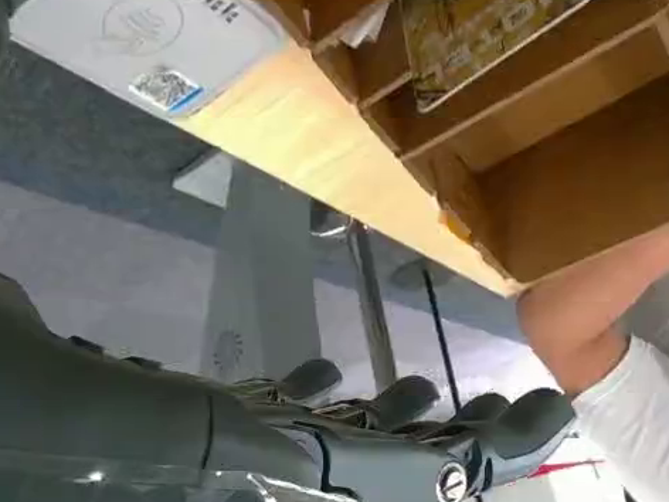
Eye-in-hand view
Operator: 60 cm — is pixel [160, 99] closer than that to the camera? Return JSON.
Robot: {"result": true}
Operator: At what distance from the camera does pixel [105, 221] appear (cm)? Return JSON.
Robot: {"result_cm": 179.2}
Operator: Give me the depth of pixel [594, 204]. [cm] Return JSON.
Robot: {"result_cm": 24.5}
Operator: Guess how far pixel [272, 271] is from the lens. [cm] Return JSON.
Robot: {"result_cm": 146.7}
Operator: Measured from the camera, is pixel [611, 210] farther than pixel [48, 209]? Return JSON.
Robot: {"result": false}
